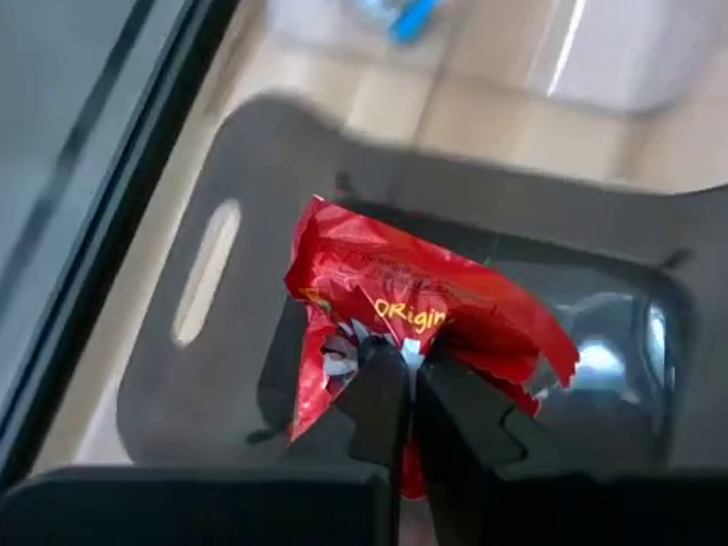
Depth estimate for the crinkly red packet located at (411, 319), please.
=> 9.7 cm
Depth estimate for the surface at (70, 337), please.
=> 26.4 cm
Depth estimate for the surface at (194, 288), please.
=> 19.7 cm
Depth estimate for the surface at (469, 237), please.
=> 23.1 cm
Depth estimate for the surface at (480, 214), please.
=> 23.2 cm
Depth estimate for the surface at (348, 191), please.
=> 25.2 cm
